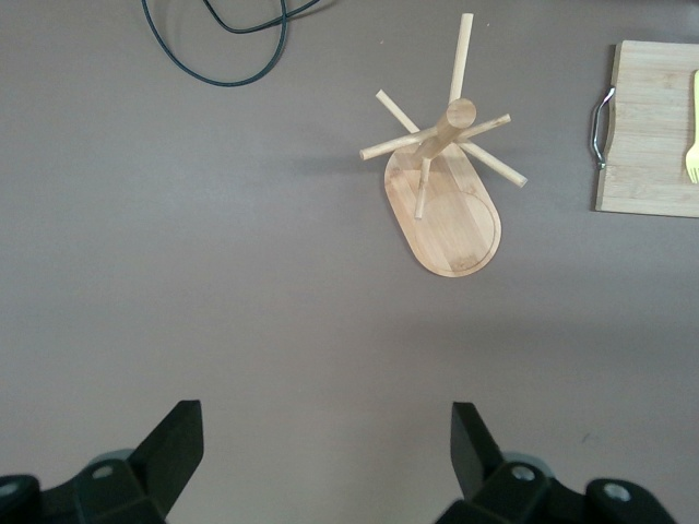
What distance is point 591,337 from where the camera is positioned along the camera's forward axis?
0.655 meters

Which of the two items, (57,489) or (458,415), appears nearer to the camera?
(57,489)

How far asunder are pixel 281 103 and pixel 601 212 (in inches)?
20.04

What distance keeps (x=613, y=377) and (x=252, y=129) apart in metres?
0.678

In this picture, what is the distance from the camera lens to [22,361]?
2.233ft

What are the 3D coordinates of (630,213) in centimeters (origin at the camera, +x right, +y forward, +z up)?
(41.9, 63.4, 8.1)

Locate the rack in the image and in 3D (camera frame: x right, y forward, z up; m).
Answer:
(442,186), at (0.133, 0.627, 0.120)

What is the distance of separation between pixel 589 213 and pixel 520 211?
0.342 feet

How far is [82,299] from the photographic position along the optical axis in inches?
26.31

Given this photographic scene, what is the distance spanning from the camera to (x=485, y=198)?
628 mm

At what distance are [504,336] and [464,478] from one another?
0.568 m

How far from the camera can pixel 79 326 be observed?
673mm

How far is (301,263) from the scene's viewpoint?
654 mm

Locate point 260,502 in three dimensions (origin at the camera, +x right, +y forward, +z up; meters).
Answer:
(-0.153, 0.697, -0.391)

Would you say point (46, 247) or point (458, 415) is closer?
point (458, 415)

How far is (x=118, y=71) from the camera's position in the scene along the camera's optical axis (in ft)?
2.071

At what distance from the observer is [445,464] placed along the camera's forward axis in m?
0.682
